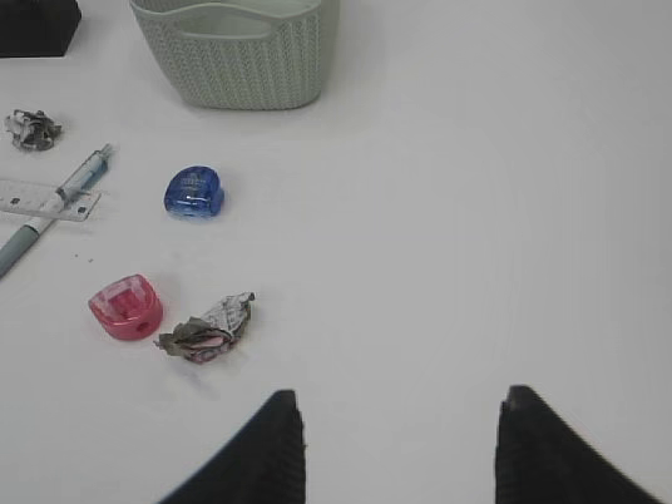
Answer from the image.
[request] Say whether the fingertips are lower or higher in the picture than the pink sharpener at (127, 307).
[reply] In the picture, the fingertips appear lower than the pink sharpener at (127, 307).
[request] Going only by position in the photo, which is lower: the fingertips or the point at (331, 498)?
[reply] In the photo, the point at (331, 498) appears lower than the fingertips.
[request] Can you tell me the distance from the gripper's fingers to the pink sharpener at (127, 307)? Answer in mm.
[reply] About 314 millimetres.
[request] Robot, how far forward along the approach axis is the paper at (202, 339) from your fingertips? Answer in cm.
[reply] The paper at (202, 339) is 22.2 centimetres ahead.
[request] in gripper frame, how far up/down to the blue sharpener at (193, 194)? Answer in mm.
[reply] The up/down offset of the blue sharpener at (193, 194) from the tool axis, in gripper coordinates, is 56 millimetres down.
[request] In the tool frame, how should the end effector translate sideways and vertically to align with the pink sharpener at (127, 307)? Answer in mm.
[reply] You'd move 164 millimetres to the left and 103 millimetres down.
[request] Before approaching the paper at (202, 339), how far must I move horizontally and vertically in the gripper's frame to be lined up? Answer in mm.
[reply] To line the gripper up with the paper at (202, 339) in its own frame, it should move 112 millimetres to the left and 112 millimetres down.
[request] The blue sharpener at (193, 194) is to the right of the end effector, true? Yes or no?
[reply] No
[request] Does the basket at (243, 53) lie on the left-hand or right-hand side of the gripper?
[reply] It's left for the basket at (243, 53).
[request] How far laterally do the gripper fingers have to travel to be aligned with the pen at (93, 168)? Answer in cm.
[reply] Looks like 22.4 centimetres to the left.
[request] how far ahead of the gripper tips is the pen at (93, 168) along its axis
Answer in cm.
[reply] 36.9 centimetres from the fingertips.
